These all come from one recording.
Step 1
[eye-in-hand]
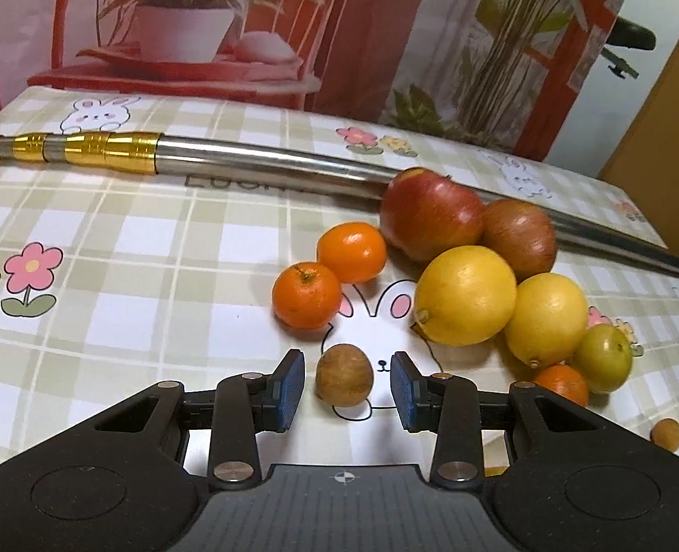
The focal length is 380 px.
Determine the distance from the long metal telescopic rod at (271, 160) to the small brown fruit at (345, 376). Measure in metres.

0.160 metres

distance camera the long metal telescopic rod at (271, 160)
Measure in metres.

0.251 metres

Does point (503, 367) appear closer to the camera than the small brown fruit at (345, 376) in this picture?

No

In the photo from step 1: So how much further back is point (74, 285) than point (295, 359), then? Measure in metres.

0.040 metres

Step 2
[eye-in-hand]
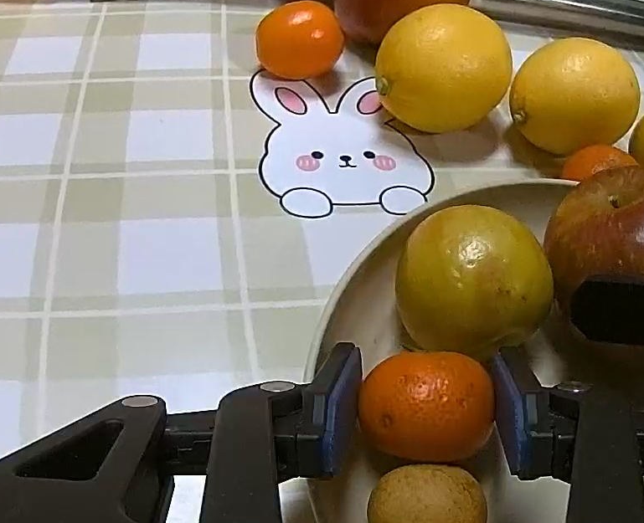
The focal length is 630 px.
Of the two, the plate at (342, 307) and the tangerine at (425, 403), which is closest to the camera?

The tangerine

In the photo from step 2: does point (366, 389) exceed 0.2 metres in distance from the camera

No

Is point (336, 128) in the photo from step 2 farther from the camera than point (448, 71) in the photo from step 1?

No

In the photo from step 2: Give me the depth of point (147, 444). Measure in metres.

0.089 metres

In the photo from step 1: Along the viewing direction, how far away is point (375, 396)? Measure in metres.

0.184 metres

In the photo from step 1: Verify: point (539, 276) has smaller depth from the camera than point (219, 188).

Yes

